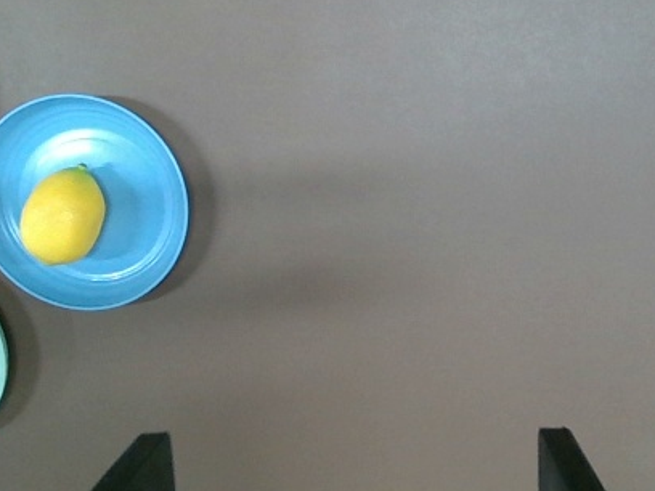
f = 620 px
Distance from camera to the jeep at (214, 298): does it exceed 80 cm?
not in this picture

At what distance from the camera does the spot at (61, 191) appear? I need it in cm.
54.2

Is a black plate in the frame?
no

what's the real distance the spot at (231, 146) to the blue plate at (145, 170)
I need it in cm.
8.1

